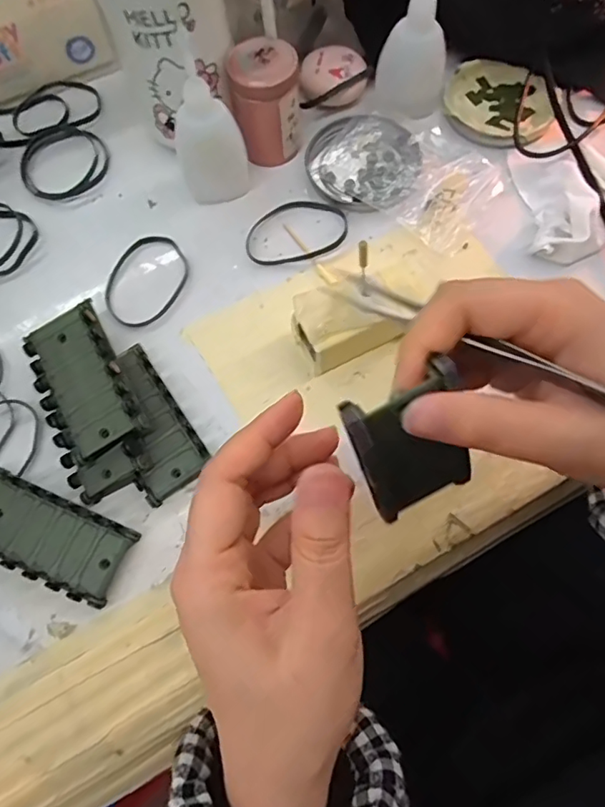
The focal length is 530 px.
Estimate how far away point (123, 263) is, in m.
0.348
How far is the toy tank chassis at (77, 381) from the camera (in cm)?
30.1
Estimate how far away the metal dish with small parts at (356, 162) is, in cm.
37.5
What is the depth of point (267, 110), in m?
0.338
